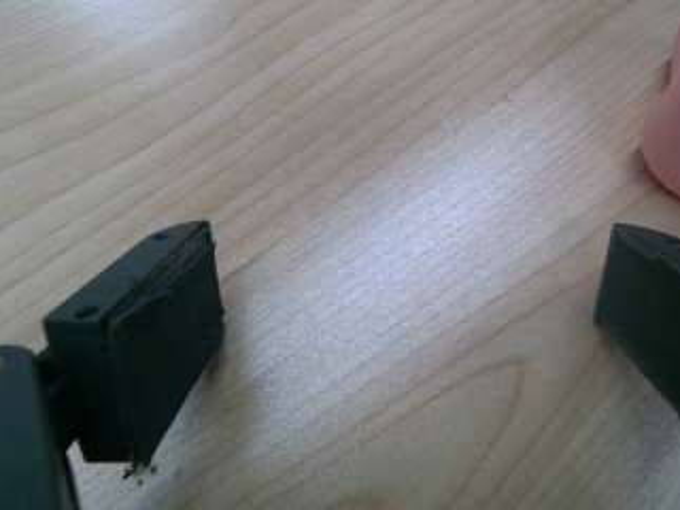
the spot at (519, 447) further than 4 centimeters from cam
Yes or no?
yes
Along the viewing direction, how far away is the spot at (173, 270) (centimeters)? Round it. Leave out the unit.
8
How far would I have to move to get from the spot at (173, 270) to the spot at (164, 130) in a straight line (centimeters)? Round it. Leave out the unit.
6
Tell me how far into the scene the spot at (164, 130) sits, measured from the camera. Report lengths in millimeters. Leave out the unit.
126
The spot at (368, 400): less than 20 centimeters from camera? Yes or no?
yes
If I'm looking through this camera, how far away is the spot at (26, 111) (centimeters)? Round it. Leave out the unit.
13
